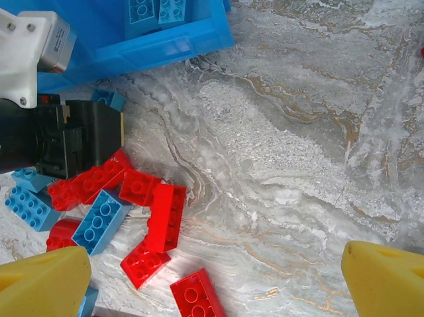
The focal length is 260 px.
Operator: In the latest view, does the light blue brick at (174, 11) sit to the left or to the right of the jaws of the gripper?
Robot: Left.
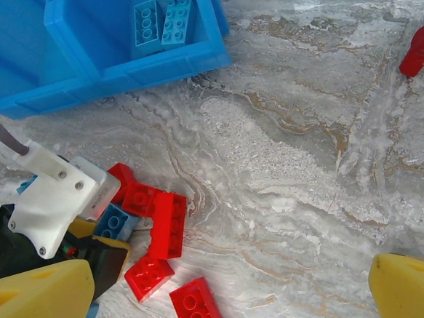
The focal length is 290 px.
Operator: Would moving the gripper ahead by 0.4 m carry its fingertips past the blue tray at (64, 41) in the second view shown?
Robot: Yes.
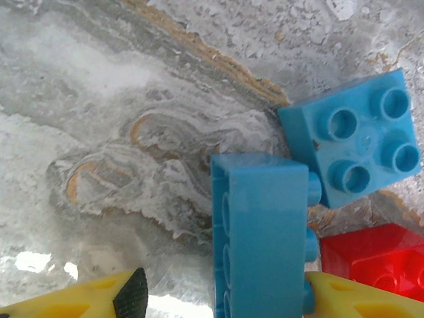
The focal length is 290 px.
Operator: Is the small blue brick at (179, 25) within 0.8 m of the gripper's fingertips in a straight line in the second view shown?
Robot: Yes.
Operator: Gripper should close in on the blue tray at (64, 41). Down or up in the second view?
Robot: Up.
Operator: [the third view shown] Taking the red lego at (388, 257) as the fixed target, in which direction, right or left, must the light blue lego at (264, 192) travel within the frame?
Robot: Right.
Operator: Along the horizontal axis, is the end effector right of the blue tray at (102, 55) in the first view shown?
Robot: Yes.
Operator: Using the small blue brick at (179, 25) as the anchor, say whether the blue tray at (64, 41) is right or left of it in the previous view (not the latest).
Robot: Left.
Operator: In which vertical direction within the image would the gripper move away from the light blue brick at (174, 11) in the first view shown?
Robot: Down.
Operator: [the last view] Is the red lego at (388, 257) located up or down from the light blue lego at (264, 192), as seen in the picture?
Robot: Down.
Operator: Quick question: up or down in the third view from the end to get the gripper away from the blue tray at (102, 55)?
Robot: Down.
